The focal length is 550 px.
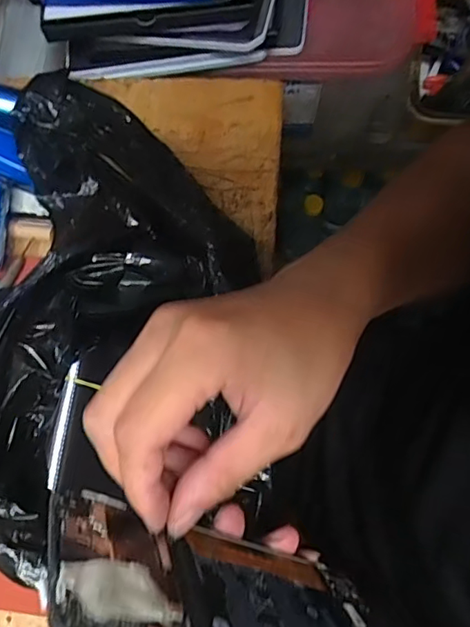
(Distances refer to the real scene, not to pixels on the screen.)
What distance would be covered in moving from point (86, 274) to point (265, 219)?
0.495 ft

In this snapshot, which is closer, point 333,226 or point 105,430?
point 105,430

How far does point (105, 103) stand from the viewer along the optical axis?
0.330 m

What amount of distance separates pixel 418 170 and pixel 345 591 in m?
0.258

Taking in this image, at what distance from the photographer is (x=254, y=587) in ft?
0.743

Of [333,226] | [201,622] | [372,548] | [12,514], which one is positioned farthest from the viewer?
[333,226]

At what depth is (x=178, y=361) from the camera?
206mm

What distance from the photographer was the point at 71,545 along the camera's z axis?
189 mm

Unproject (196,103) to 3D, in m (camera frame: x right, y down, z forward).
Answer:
(-0.034, -0.171, 0.465)

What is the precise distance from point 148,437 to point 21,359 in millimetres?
211

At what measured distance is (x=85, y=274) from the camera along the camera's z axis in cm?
35.8

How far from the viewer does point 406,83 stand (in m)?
0.634

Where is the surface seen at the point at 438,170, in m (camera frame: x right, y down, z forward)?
(0.126, -0.088, 0.370)

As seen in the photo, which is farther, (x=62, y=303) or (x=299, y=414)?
(x=62, y=303)

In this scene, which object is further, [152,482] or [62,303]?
[62,303]

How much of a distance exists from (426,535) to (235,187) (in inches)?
11.86

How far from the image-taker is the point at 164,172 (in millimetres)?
347

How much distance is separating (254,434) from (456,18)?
58.4 cm

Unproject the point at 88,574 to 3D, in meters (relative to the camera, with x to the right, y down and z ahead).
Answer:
(-0.050, 0.090, 0.178)

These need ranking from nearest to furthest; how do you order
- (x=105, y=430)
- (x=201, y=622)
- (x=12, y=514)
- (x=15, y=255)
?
1. (x=201, y=622)
2. (x=105, y=430)
3. (x=12, y=514)
4. (x=15, y=255)

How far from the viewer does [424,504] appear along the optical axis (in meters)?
0.413

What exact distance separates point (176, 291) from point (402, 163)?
0.444 metres

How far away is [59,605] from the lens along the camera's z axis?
16.4 cm
